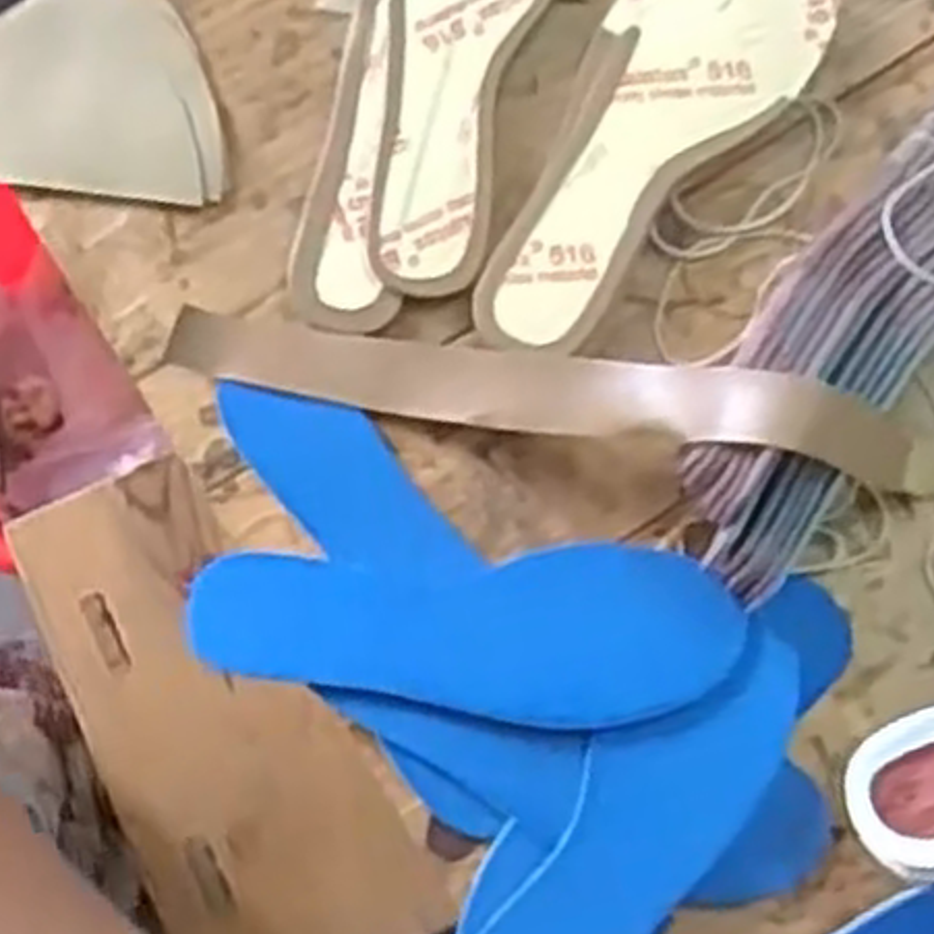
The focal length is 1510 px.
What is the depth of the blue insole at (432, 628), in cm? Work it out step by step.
Edge pixels: (188, 635), (748, 635)
Actual size: about 23.1 cm
Size in pixels = 748 - 188 = 560 px
Depth = focal length * actual size / size in pixels = 1510 * 23.1 / 560 = 62.3 cm
